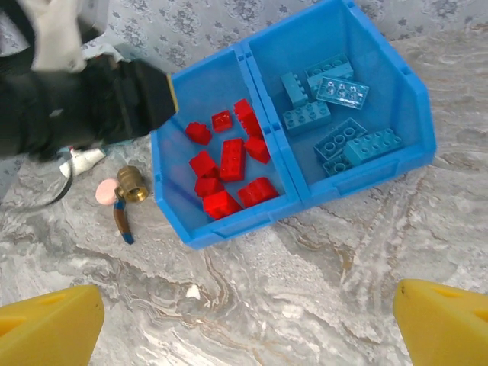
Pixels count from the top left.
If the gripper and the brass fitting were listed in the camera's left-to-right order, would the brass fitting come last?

No.

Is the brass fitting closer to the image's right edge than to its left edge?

No.

